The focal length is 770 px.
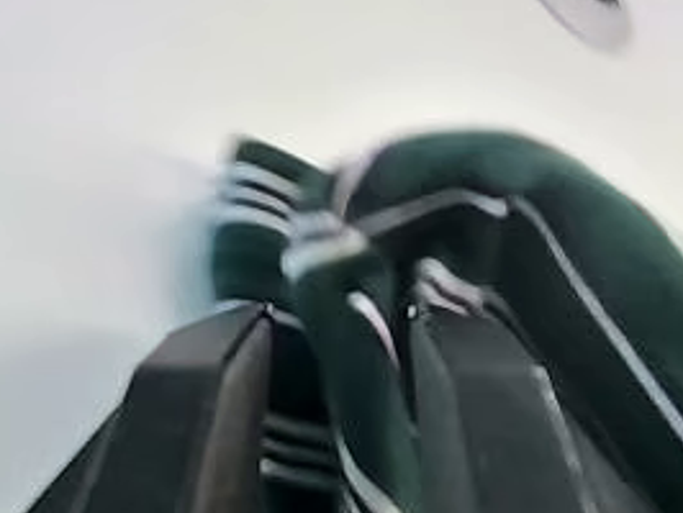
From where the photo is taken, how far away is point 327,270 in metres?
0.111

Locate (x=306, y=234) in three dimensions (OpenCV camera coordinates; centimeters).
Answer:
(-0.5, -0.3, 11.5)

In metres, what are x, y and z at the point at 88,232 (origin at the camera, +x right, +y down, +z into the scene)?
(-0.039, -0.004, 0.118)

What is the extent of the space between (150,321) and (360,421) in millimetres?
36

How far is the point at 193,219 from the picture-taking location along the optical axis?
129 millimetres

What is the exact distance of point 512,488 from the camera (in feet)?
0.211

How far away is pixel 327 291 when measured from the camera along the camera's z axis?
110 millimetres

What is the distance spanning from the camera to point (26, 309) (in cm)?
10.7

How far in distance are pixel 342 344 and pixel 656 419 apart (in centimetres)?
5.7

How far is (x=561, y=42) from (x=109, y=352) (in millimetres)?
194

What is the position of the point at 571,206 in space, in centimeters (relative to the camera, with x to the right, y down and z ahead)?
(3.8, -0.8, 13.0)

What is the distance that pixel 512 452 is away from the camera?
0.067 m

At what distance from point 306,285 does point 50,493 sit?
51mm

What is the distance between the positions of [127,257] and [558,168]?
73 millimetres

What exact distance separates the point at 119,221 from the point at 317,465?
1.94 inches

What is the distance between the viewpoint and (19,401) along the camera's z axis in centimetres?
10.0

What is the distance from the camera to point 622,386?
0.127 meters

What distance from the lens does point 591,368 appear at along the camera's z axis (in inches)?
4.97
